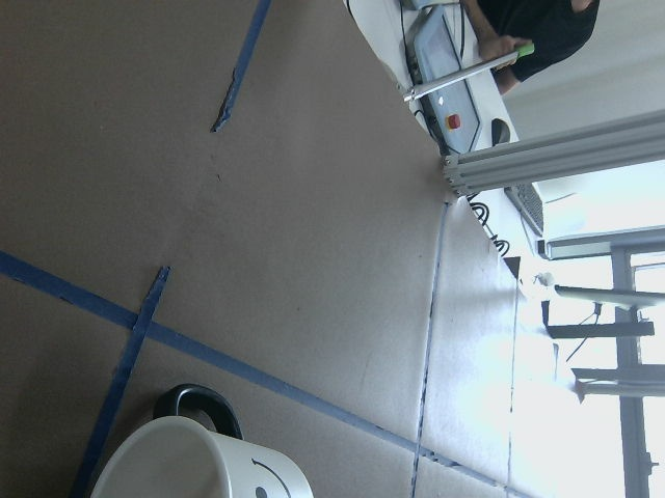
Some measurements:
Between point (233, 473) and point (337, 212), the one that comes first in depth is point (233, 473).
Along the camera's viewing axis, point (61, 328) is 248 millimetres out.
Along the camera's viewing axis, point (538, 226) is 1706 millimetres out.
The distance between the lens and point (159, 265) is 301 millimetres.
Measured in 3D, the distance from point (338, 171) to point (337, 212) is 42 millimetres.
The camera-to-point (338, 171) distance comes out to 481 millimetres.
